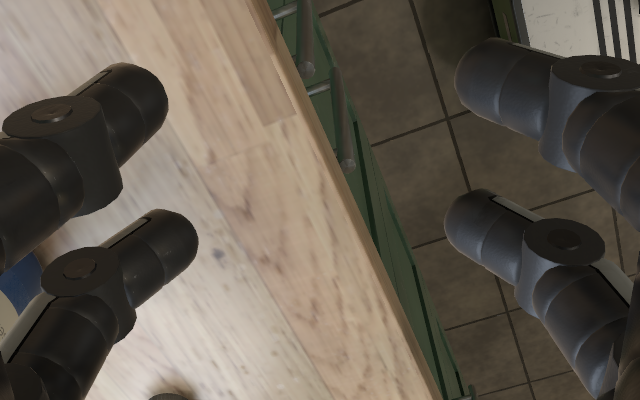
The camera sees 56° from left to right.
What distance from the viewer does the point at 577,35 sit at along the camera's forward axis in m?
0.95

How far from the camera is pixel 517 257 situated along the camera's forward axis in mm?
127

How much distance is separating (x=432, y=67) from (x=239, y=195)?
3.277 feet

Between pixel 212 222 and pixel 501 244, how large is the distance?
220mm

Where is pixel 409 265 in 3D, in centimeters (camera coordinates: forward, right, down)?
(119.6, 17.8, 13.1)

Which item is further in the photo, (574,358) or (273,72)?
(273,72)

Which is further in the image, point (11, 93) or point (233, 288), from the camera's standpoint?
point (233, 288)

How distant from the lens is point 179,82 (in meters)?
0.28

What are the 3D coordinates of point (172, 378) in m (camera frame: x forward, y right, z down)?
(0.395, -0.097, 0.118)

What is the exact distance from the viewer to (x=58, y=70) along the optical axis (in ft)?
0.91

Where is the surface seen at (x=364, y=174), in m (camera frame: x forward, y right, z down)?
(0.905, 0.067, -0.038)

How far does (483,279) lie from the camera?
5.118 ft

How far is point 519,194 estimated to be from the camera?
141.7 centimetres

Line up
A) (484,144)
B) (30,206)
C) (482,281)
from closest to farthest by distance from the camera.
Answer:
(30,206), (484,144), (482,281)

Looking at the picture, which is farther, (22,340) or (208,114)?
(208,114)

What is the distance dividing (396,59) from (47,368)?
118.3cm

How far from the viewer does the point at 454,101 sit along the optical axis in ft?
4.20

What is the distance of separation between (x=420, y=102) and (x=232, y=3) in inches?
41.56

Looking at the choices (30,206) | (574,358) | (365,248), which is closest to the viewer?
(30,206)

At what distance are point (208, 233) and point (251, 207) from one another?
0.03m

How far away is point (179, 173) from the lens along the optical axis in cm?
30.9

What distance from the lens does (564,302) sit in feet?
0.37

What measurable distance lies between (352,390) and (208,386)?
97mm
